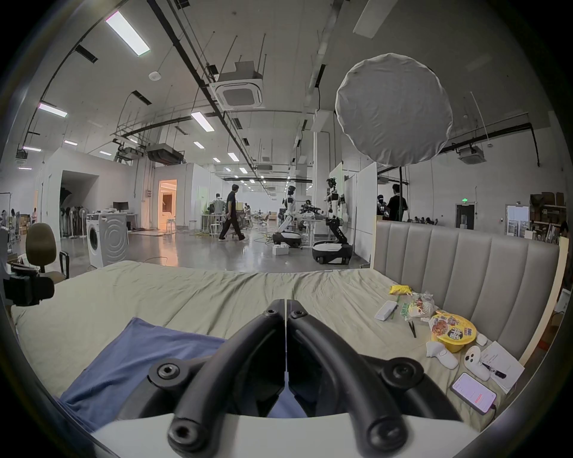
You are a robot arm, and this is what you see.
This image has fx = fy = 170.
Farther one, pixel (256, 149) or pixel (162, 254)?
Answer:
pixel (256, 149)
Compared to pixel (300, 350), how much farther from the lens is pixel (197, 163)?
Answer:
22.5 feet
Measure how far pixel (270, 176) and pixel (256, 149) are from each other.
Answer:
5.5 feet
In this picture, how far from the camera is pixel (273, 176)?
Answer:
24.1 feet
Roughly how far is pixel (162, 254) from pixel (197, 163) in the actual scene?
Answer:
18.1 feet
